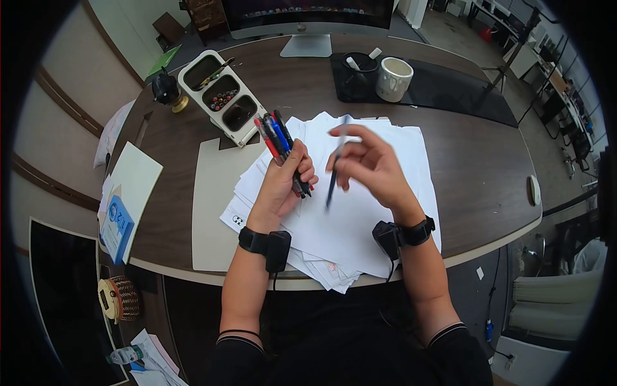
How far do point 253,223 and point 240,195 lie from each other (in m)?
0.120

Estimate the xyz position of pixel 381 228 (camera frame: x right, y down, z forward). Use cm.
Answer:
(10.2, 5.0, 27.9)

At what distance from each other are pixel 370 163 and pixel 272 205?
0.520ft

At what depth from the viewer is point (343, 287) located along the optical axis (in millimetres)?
339

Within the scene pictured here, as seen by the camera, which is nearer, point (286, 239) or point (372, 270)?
point (286, 239)

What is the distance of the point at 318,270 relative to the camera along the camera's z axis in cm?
34.5

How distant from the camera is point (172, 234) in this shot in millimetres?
373

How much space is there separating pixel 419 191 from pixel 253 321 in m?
0.413

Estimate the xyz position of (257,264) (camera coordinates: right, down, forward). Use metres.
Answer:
(-0.090, 0.113, 0.304)

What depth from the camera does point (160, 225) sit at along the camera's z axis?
37.6 cm

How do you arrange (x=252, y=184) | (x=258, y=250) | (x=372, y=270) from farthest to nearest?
(x=252, y=184)
(x=372, y=270)
(x=258, y=250)

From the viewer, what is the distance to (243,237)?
307 millimetres

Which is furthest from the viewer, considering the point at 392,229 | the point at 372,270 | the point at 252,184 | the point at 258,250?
the point at 252,184

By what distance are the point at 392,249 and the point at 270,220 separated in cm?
20.1

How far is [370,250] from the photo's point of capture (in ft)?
1.134

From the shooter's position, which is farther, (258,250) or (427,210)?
(427,210)

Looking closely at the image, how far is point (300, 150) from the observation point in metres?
0.277

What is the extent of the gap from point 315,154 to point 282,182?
140 mm

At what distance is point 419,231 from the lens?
0.847 feet

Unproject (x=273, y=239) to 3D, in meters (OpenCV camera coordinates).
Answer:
(-0.060, 0.066, 0.289)

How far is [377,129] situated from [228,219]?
1.228 ft

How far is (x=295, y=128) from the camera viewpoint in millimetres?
423
